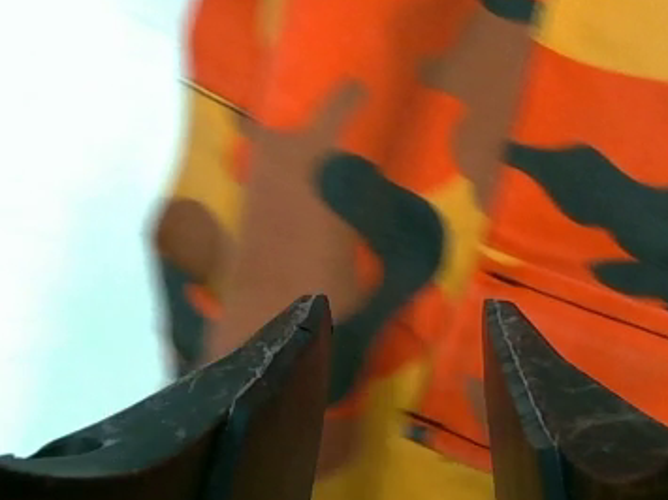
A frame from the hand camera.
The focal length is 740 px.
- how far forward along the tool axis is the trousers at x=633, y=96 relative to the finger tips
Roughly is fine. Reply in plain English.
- About 10 centimeters along the axis.
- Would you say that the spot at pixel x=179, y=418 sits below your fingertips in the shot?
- Yes.
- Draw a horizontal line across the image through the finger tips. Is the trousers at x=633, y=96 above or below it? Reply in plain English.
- The trousers at x=633, y=96 appears above the finger tips in the image.
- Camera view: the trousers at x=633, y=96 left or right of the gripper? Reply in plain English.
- Pretty sure it's right.
